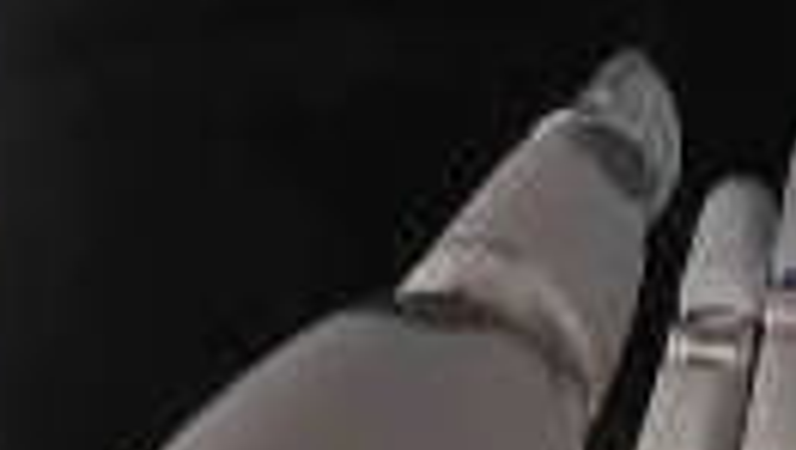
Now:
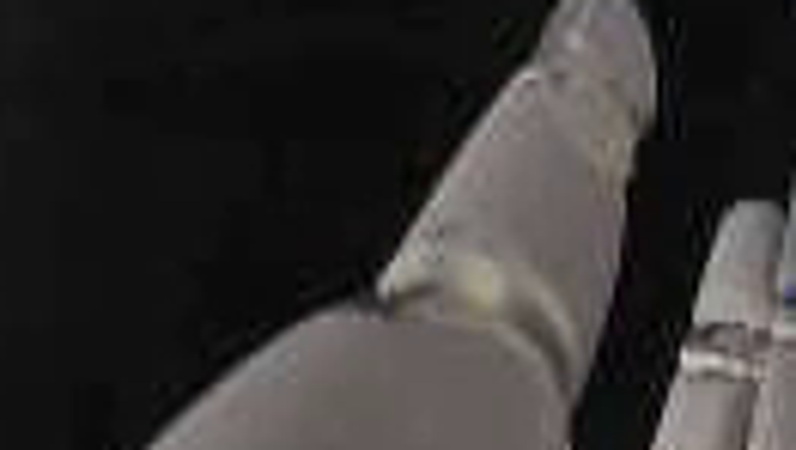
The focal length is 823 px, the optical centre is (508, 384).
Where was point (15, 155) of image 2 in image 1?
[110, 99]
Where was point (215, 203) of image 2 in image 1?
[321, 72]
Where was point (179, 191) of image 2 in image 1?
[282, 73]
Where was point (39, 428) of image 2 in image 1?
[188, 346]
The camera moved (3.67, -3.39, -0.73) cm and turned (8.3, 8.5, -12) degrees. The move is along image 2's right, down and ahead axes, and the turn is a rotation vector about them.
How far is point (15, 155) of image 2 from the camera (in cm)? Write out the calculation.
In image 1: (110, 99)
Lens distortion: too large to triangulate
Depth by eye ≈ 87.0 cm
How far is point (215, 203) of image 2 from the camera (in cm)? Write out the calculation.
In image 1: (321, 72)
Lens distortion: too large to triangulate
Depth by eye ≈ 78.5 cm
